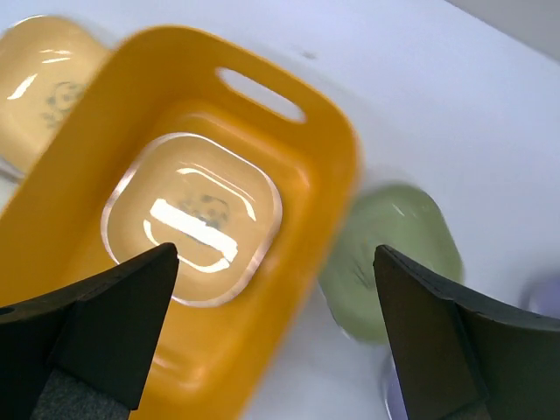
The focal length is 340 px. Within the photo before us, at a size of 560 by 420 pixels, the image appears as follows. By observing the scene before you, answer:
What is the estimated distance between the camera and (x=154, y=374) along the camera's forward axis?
1.074 feet

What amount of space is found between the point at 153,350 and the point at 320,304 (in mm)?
249

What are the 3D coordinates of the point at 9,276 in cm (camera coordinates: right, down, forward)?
(-20.2, 5.0, 24.6)

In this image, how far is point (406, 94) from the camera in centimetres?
38.2

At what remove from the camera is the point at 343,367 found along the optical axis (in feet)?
1.15

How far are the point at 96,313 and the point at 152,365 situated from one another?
0.934ft

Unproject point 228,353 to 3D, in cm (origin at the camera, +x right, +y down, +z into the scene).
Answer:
(-5.8, 14.4, 33.8)

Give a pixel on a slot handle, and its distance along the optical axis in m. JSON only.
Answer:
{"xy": [259, 94], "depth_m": 0.316}

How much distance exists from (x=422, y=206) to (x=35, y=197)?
33.9 cm

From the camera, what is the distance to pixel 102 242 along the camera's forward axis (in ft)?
1.06

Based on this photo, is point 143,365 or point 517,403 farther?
point 143,365

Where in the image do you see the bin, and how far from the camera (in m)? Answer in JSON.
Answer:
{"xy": [311, 201], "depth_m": 0.354}

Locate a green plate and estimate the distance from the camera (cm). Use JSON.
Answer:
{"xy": [360, 254], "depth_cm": 36.2}

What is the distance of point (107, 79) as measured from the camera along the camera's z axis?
0.26m

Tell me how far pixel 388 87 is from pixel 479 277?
23.3 cm

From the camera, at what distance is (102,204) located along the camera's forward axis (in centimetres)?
31.6

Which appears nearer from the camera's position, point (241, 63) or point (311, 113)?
point (241, 63)

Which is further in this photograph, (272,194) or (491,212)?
(491,212)

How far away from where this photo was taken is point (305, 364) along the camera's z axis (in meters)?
0.35

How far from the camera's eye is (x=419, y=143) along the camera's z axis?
37.9cm
